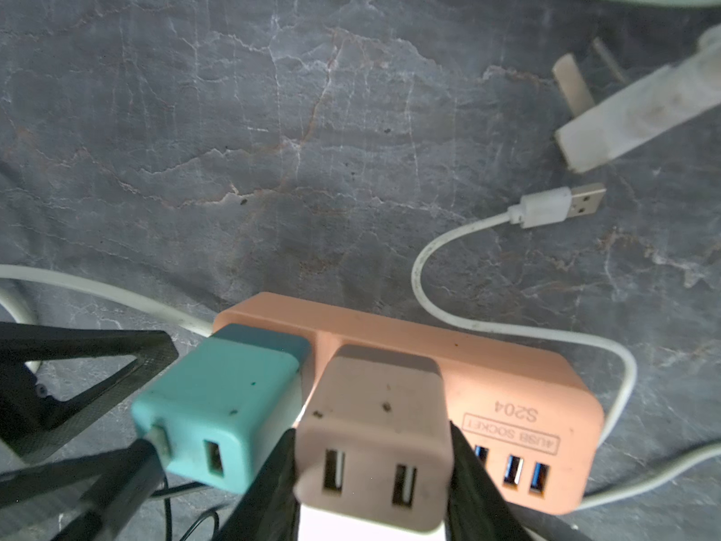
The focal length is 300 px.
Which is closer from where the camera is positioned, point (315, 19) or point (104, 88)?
point (315, 19)

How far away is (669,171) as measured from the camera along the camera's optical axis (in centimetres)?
11.1

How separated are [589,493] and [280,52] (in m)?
0.241

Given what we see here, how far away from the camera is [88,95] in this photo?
17.7 centimetres

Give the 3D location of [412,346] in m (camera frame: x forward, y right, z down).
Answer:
(0.117, 0.021, 0.027)

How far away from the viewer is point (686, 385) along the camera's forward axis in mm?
120

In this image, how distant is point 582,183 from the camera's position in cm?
11.9

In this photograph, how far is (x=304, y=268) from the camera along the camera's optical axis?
6.20 inches

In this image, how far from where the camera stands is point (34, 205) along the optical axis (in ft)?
0.659

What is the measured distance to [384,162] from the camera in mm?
139

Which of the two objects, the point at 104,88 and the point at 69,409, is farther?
the point at 104,88

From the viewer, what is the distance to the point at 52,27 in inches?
6.92

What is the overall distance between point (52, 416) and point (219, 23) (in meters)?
0.188

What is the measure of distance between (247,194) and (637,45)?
0.570 feet

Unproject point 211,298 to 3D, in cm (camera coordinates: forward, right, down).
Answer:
(17.6, -8.4, 1.5)

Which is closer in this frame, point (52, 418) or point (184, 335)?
point (52, 418)

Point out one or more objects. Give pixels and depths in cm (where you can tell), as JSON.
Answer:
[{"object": "peach power strip", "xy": [509, 388], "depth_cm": 10.4}, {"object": "black cable", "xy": [183, 490]}, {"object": "pink adapter", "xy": [378, 397], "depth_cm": 8.6}, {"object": "laptop charger", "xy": [223, 412], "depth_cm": 8.9}]

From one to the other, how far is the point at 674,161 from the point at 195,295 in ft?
0.755
